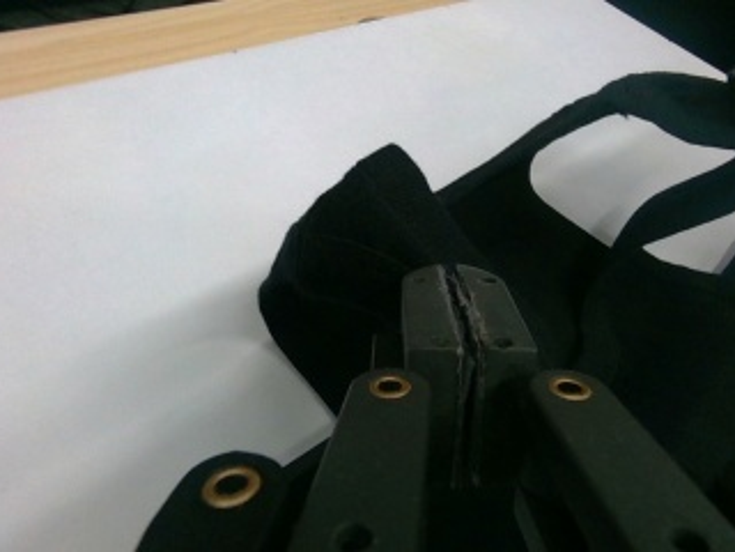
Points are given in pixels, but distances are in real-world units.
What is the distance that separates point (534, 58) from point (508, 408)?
0.38m

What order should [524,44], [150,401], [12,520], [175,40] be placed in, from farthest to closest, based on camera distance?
[524,44] → [175,40] → [150,401] → [12,520]

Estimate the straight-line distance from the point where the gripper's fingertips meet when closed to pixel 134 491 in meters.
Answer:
0.12

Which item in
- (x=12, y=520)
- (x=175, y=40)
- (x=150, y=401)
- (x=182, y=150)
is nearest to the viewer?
(x=12, y=520)

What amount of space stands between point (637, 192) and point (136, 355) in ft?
0.96

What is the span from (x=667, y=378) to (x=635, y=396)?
2.2 cm

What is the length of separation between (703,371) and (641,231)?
7.7 cm

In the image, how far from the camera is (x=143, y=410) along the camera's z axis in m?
0.18

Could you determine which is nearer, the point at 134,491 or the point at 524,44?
the point at 134,491

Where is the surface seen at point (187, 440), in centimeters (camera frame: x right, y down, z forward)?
(-6.0, 5.5, 17.2)

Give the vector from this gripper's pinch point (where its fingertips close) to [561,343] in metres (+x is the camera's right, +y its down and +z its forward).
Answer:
(0.069, 0.023, 0.106)

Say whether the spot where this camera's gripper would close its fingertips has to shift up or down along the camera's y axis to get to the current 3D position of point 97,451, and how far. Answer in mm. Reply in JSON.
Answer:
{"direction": "down", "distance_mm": 49}

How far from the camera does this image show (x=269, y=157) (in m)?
0.27

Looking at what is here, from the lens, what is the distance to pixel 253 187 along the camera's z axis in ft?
0.82

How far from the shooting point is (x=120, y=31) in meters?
0.35

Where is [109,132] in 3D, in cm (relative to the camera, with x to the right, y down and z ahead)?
(-12.8, -7.2, 25.7)

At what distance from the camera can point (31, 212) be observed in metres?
0.22

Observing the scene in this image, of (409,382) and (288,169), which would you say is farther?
(288,169)

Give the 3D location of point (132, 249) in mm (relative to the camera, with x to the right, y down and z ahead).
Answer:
(-98, -11, 216)

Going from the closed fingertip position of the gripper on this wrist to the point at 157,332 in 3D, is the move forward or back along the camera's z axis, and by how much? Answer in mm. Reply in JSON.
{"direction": "forward", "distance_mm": 82}

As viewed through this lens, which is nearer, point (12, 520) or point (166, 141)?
point (12, 520)

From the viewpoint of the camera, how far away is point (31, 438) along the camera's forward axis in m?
0.17

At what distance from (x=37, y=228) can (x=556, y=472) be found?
0.23 m

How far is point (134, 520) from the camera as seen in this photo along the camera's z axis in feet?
0.51

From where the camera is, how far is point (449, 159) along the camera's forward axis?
0.950ft

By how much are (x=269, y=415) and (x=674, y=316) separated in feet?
0.64

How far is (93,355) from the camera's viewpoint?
0.609 ft
